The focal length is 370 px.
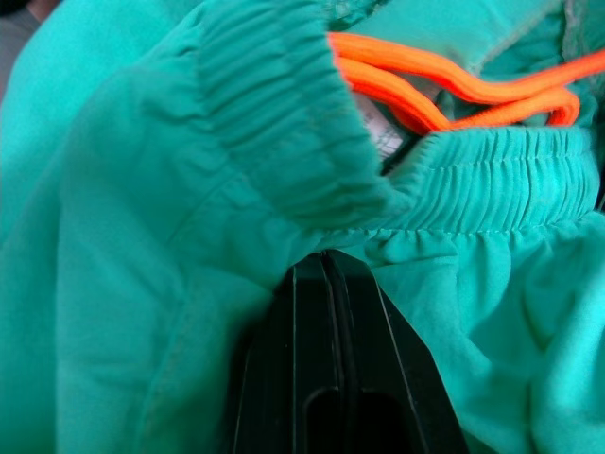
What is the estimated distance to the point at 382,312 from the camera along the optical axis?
68mm

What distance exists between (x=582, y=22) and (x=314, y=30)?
0.307 feet

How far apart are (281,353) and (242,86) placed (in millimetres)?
50

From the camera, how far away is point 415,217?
0.302ft

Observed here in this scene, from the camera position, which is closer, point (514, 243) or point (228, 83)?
point (228, 83)

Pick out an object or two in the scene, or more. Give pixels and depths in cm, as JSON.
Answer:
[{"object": "waistband", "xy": [492, 184], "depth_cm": 9.6}]

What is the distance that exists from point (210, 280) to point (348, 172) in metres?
0.036

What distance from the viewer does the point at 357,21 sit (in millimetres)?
99

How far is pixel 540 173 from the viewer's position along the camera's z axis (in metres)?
0.101

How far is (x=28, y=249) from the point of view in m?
0.070

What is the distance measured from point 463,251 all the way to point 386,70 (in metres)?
0.051

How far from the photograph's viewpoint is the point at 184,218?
0.243 ft

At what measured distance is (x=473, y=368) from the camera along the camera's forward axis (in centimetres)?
8.7

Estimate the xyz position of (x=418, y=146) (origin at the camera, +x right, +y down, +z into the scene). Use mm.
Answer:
(28, -19, 90)

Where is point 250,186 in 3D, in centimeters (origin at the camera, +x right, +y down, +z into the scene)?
(-1.1, -0.8, 7.6)

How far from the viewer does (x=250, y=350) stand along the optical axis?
0.062 m

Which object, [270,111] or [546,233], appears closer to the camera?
[270,111]
